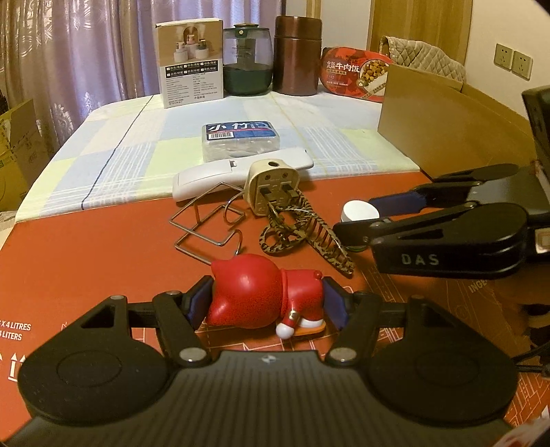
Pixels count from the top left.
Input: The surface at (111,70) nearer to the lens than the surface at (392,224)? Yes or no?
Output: no
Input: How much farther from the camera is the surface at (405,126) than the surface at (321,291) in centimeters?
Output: 19 cm
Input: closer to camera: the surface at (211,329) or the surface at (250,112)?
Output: the surface at (211,329)
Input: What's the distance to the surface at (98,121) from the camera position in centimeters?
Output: 43 cm
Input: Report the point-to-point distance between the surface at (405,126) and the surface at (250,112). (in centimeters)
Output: 27 cm
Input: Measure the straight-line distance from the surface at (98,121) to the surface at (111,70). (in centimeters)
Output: 98 cm
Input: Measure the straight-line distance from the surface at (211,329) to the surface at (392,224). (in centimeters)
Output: 13 cm
